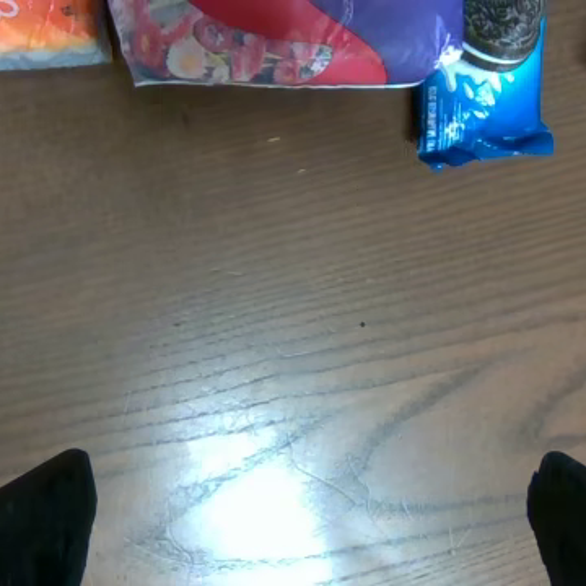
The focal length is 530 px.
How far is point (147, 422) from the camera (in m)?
0.241
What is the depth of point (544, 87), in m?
0.248
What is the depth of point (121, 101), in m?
0.219
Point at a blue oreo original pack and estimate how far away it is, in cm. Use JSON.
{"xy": [481, 104], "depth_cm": 21.7}
